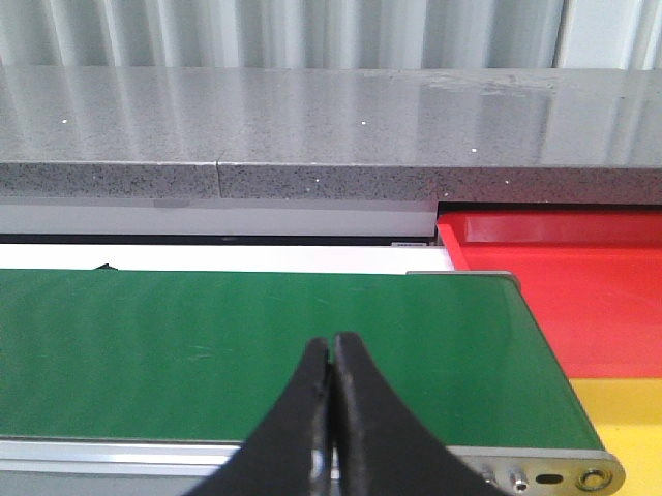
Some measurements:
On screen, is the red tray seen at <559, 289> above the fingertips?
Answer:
yes
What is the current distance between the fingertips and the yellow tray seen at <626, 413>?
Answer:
291 mm
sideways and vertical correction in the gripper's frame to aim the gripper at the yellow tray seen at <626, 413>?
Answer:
185 mm right, then 149 mm down
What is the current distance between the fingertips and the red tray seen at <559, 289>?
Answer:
405 mm
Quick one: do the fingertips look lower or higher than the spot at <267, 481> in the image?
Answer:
higher
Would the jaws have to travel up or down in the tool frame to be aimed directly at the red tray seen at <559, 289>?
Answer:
down
